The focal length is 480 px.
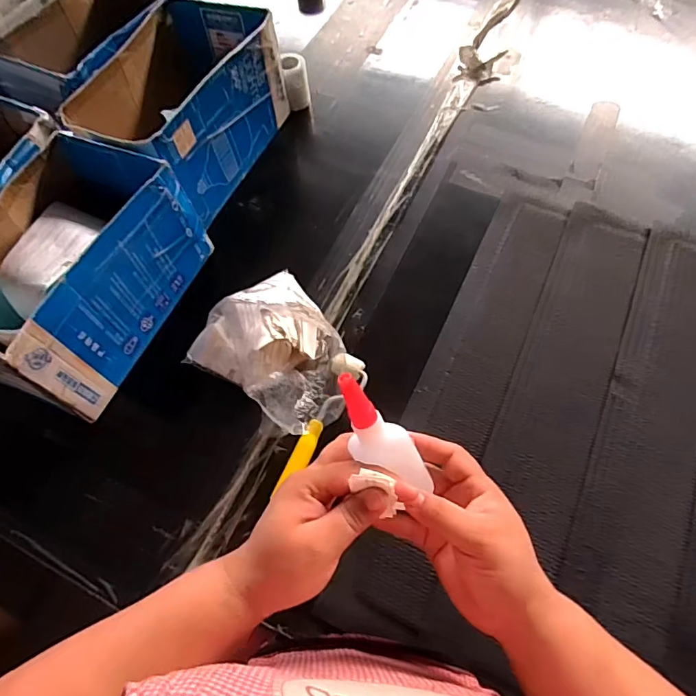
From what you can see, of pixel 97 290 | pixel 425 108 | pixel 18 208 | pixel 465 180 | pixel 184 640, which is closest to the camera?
pixel 184 640

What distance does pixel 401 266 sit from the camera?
624 mm

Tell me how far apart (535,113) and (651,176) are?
192 millimetres

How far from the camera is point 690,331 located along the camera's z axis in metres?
0.532

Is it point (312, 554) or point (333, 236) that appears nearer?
point (312, 554)

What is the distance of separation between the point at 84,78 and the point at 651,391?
0.772m

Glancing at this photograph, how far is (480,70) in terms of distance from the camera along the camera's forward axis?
769mm

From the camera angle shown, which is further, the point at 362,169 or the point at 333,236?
the point at 362,169

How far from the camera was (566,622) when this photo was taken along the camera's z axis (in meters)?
0.313

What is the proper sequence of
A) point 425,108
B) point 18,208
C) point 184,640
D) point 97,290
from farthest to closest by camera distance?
point 425,108 → point 18,208 → point 97,290 → point 184,640

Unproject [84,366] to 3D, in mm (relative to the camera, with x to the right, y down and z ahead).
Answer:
(-284, 20, 518)

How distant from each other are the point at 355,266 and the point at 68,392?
0.361m

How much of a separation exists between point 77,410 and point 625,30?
1011 mm

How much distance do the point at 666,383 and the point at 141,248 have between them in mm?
586

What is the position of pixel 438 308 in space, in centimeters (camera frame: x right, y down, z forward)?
(11.3, -4.9, 59.7)

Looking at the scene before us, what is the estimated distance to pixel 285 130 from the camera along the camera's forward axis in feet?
2.571

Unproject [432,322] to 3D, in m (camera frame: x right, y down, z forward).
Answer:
(0.105, -0.031, 0.596)

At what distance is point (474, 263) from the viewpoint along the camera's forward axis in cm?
61.3

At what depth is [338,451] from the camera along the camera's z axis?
367mm

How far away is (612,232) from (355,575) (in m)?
0.512

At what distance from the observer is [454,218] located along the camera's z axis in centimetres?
64.8

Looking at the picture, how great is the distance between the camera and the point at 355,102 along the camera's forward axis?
30.88 inches

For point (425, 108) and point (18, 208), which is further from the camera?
point (425, 108)
